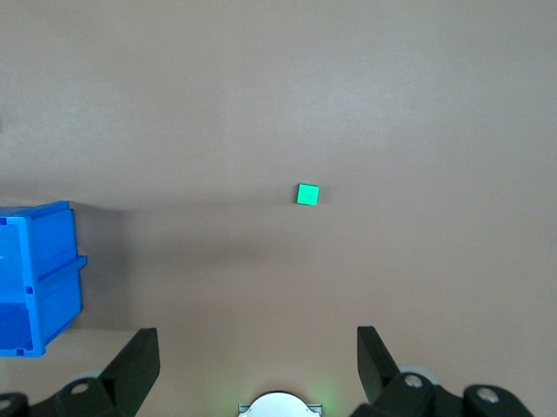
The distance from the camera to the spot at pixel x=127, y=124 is 647 millimeters.
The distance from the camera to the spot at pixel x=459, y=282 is 685 millimeters.
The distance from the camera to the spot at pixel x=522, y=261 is 672 millimeters.
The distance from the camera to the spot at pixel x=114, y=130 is 650 millimeters.
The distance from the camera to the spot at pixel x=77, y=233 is 692 millimeters.
